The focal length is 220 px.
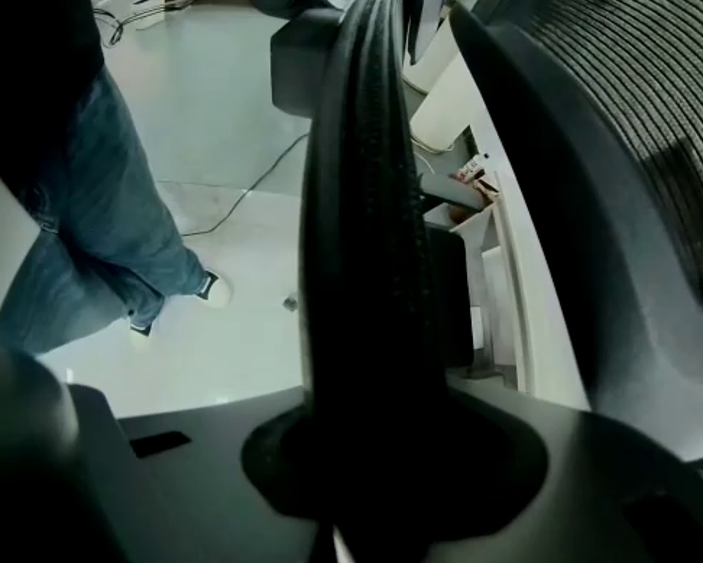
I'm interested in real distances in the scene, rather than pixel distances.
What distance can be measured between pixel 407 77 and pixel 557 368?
1.921 m

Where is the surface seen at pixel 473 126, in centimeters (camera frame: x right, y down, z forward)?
(74.6, -100.6, 105.8)

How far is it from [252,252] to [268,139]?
20.43 inches

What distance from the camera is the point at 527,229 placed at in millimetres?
488

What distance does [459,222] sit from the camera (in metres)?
0.967

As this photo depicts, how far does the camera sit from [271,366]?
93.3 centimetres

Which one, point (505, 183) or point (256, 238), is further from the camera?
point (256, 238)

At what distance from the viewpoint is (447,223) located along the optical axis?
1021mm

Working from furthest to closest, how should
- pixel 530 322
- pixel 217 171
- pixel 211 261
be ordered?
pixel 211 261
pixel 217 171
pixel 530 322

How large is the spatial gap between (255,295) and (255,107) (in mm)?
914

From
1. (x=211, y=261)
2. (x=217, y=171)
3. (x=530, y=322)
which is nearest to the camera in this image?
(x=530, y=322)

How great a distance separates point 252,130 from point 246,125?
51 mm

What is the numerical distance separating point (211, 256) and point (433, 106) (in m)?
1.348

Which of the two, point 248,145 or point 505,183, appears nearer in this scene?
point 505,183

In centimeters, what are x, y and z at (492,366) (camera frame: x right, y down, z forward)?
(66.2, 42.9, 87.6)

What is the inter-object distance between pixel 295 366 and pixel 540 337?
0.936 metres

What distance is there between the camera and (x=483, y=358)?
91.6 cm

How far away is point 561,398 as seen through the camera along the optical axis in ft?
1.429

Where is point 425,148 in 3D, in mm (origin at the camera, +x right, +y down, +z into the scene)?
(409, -781, 1085)

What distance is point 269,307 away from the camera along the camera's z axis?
0.989m

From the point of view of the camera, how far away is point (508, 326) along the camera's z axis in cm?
78.2

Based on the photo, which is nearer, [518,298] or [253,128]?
[518,298]

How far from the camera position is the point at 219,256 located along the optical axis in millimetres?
977
